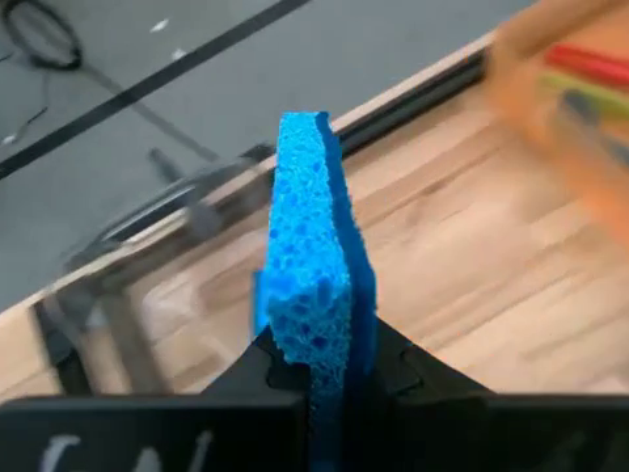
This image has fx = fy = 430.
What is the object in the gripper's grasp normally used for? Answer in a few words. Wiping and cleaning surfaces
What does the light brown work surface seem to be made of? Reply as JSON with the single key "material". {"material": "wood"}
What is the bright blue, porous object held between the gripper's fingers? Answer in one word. Sponge
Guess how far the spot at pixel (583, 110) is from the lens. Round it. 35 cm
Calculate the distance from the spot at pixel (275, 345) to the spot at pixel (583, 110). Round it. 38 cm
